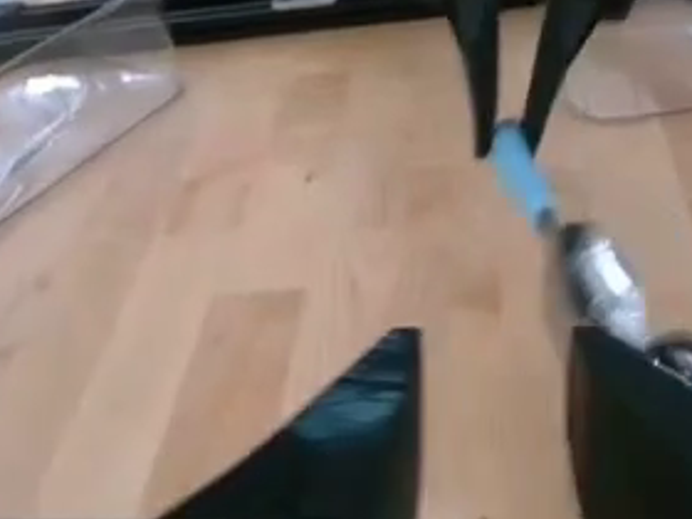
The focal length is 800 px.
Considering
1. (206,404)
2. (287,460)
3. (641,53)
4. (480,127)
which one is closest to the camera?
(287,460)

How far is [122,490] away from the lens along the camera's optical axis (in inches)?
12.86

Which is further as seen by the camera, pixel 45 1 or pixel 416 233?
pixel 45 1

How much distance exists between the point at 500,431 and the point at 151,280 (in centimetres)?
20.7

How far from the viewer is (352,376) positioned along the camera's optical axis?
90 mm

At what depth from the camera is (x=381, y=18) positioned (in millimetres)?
611

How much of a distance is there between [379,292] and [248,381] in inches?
2.91

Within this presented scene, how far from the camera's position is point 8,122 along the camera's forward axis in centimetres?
56.0

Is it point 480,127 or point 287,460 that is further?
point 480,127

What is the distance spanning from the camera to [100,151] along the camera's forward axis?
0.541 meters

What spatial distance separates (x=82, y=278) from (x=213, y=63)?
237 millimetres

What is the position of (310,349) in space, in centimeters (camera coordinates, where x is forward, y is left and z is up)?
(36.5, 1.5, -4.0)

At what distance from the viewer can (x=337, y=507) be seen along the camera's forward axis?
62mm

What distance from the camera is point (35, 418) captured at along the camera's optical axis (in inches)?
14.46

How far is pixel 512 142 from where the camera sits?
0.258m

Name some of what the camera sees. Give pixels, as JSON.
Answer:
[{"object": "held spoon", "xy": [569, 253]}]

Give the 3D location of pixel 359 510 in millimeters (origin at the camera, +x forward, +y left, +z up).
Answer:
(62, -1, -19)

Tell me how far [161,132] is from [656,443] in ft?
1.662
